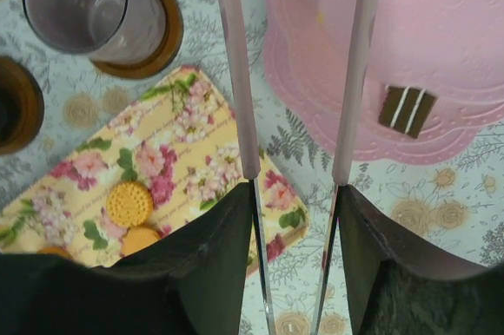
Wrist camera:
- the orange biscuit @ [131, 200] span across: 5.0 centimeters.
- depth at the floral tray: 39.4 centimeters.
